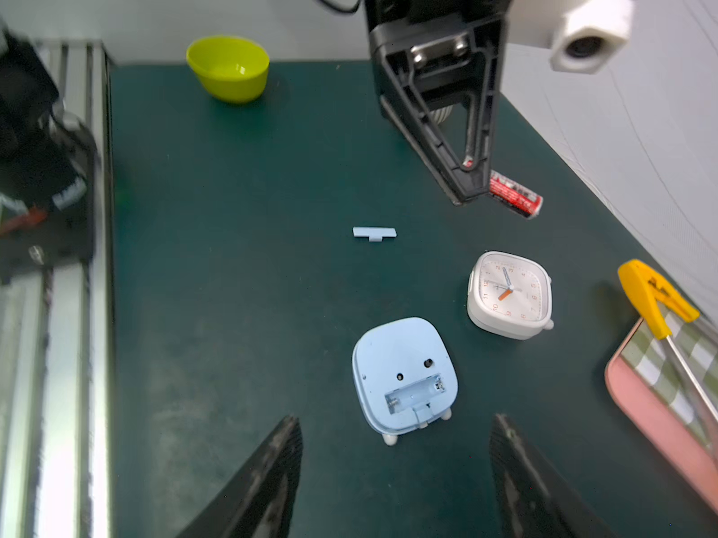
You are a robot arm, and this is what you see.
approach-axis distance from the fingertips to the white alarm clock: 266mm
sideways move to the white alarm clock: 152mm to the right
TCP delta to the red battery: 78mm to the right / 40mm up / 116mm forward
